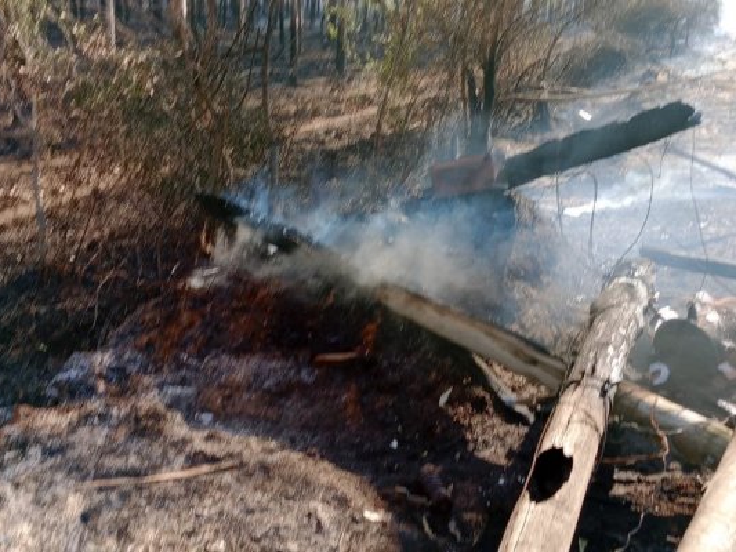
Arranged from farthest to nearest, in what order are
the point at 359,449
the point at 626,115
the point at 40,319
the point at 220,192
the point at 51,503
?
the point at 626,115 → the point at 220,192 → the point at 40,319 → the point at 359,449 → the point at 51,503

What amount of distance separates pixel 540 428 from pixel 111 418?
291 centimetres

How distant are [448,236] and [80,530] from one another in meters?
5.01

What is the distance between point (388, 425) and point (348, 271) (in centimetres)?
144

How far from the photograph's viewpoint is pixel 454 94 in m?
9.46

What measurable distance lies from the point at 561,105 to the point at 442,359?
9.71m

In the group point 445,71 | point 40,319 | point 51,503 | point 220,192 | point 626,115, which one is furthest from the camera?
point 626,115

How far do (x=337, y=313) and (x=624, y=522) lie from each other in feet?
8.48

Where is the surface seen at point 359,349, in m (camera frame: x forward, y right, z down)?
(5.50, -0.06, 0.57)

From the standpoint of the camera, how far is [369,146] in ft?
33.7

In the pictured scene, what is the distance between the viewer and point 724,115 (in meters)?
14.8

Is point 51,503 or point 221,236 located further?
point 221,236

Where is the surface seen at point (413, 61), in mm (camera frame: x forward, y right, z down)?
(8432, 537, -2536)

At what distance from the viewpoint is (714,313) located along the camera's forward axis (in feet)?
22.0

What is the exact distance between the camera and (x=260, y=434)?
463 cm

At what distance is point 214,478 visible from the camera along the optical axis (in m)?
4.10

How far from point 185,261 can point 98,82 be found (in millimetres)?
2259

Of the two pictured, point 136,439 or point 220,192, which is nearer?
point 136,439

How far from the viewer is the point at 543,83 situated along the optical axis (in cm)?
1005

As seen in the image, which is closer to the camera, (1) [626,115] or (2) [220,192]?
(2) [220,192]

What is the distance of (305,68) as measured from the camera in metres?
18.3

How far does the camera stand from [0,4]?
209 inches

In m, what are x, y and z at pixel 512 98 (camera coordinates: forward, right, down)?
(9.29, 1.88, -2.30)
